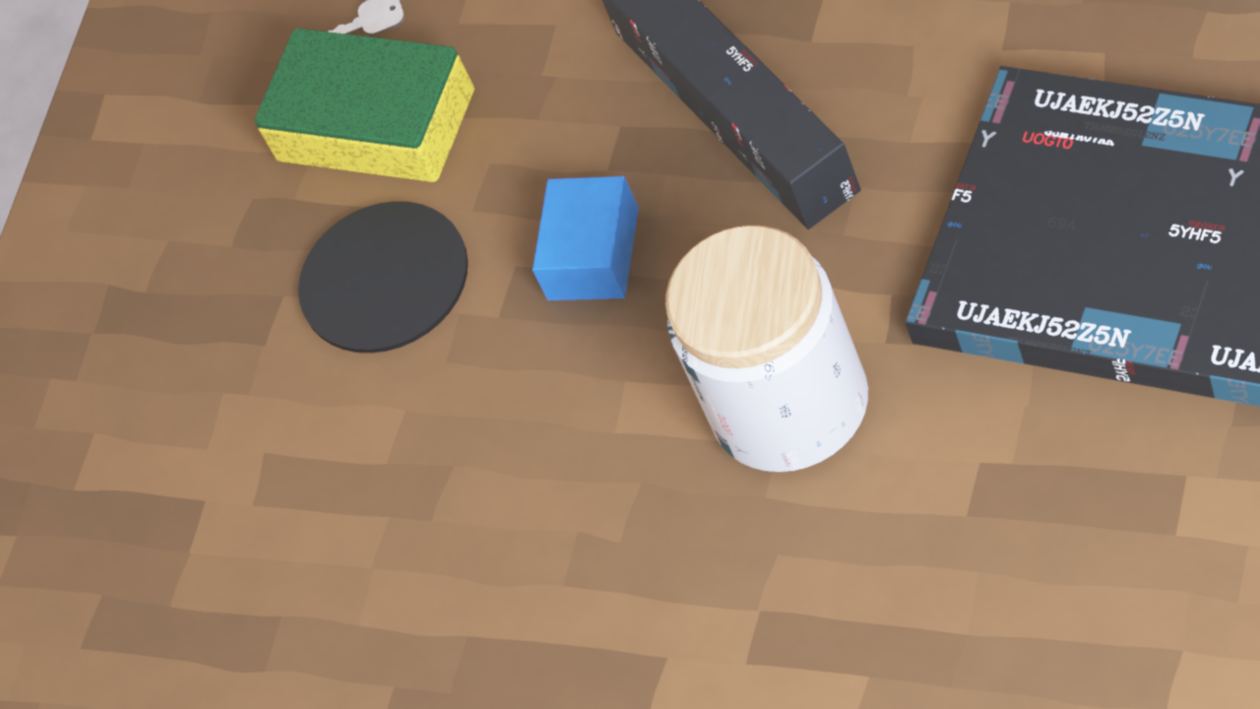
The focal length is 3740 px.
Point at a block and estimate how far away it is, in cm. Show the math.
Location: (586, 238)
Endpoints: (576, 299), (594, 177)
Apparent size = √((594 - 576)² + (299 - 177)²) = 123 px
True size ≈ 6.8 cm
Distance = focal length × true size / apparent size = 3740 × 6.8 / 123 = 206.8 cm
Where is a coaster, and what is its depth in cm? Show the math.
Location: (383, 277)
Endpoints: (308, 321), (458, 232)
Apparent size = √((458 - 308)² + (321 - 232)²) = 174 px
True size ≈ 9.7 cm
Distance = focal length × true size / apparent size = 3740 × 9.7 / 174 = 208.5 cm
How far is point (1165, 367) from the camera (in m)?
1.90
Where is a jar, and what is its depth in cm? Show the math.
Location: (766, 349)
Endpoints: (718, 232), (811, 465)
Apparent size = √((811 - 718)² + (465 - 232)²) = 251 px
True size ≈ 13.6 cm
Distance = focal length × true size / apparent size = 3740 × 13.6 / 251 = 202.6 cm
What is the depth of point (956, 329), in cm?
194.9
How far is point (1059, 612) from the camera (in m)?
1.87
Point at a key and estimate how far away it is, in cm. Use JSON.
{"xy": [375, 18], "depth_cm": 218.9}
